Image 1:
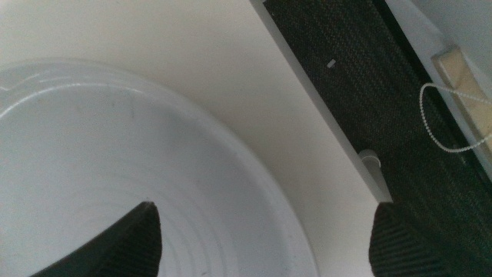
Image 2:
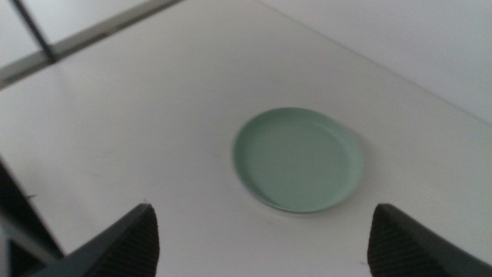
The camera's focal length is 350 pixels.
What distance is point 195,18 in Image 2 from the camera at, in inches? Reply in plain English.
The distance from the camera to point 195,18 in Image 2 comes out to 29 in.
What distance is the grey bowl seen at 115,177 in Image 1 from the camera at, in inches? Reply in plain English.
The grey bowl seen at 115,177 in Image 1 appears at a camera distance of 6 in.
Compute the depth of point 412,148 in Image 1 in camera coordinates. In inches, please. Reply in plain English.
From where the picture was taken, point 412,148 in Image 1 is about 32 in away.
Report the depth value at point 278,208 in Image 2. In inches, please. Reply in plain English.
The camera sees point 278,208 in Image 2 at a depth of 18 in.
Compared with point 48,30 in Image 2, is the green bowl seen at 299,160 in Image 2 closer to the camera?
Yes.
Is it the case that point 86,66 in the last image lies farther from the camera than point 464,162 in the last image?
Yes.
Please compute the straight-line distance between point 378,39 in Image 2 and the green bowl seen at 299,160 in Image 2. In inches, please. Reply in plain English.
distance from point 378,39 in Image 2 to the green bowl seen at 299,160 in Image 2 is roughly 11 in
